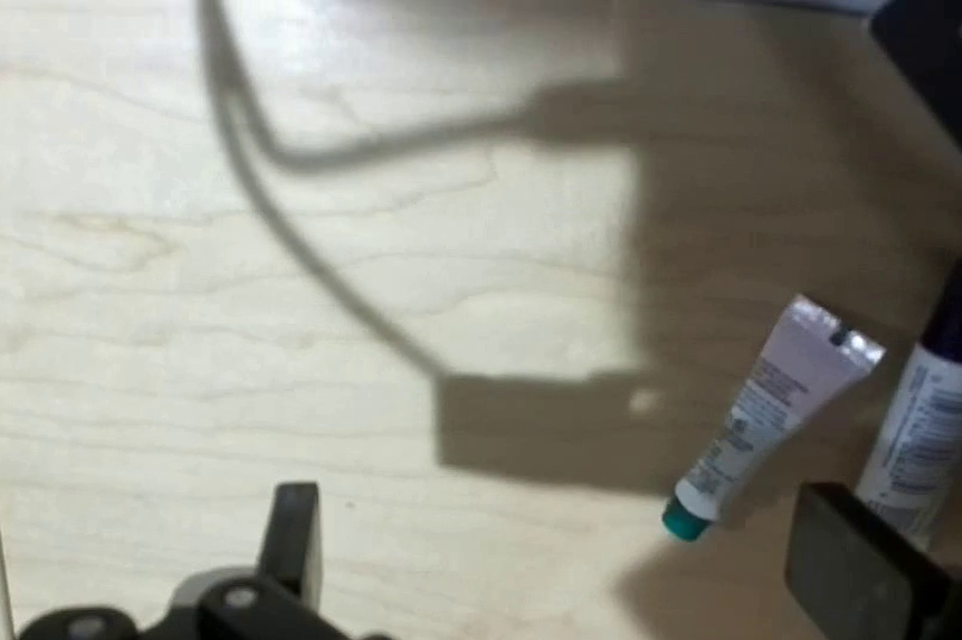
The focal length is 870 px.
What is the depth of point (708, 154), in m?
0.201
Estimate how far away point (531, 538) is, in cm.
25.9
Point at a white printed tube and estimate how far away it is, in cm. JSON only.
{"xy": [817, 358], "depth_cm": 21.0}
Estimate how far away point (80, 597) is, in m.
0.300
